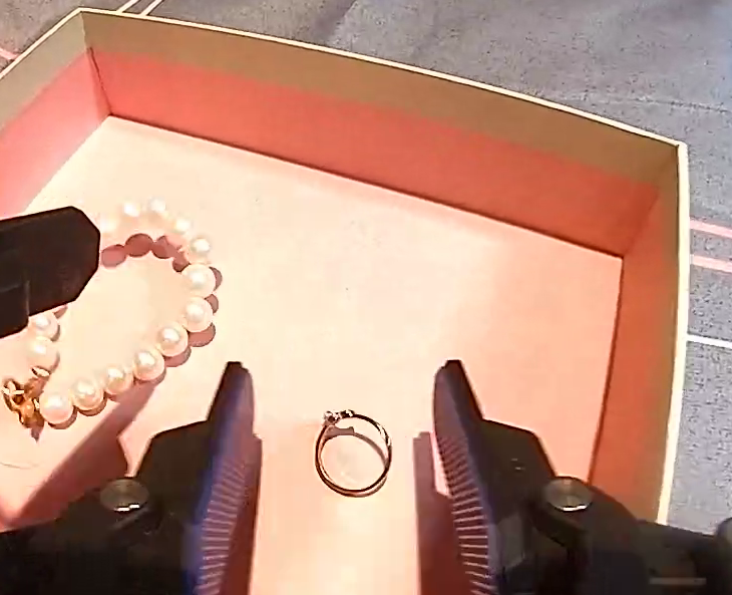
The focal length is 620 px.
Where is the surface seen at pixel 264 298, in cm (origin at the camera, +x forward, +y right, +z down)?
(17.5, -2.9, 0.0)

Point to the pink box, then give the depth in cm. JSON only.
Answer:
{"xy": [667, 273], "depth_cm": 13.2}

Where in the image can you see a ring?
(351,453)

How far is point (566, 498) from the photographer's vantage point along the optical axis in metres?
0.081

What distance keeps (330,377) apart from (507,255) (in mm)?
66

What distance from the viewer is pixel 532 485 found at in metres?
0.086

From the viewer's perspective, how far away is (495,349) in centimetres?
16.8

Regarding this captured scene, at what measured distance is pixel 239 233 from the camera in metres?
0.188

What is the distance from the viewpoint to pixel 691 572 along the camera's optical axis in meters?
0.070

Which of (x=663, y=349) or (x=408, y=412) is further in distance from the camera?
(x=408, y=412)

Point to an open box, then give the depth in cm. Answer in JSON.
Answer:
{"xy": [381, 87], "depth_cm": 16.6}

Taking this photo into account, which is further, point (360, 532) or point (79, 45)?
point (79, 45)

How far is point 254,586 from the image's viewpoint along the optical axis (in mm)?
133

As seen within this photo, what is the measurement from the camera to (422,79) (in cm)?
15.9

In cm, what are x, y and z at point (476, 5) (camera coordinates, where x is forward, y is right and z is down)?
(25.1, 5.1, -12.9)

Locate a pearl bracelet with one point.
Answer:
(140,323)

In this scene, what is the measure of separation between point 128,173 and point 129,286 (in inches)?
1.93

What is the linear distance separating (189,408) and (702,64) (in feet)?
0.815

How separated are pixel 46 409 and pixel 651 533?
0.144 m

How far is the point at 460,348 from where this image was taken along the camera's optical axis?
0.168m

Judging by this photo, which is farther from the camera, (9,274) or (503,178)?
(503,178)
